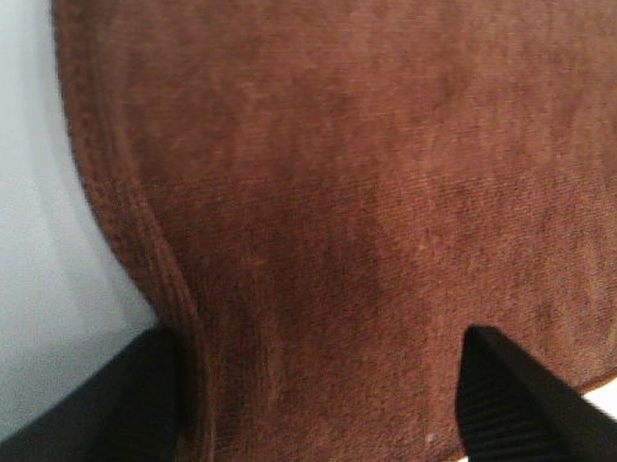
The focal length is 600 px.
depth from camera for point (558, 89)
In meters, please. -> 0.189 metres
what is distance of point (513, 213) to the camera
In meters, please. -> 0.182 metres
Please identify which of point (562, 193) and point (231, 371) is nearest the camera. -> point (231, 371)
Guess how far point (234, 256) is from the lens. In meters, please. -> 0.127 metres
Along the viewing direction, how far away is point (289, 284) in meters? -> 0.136 metres
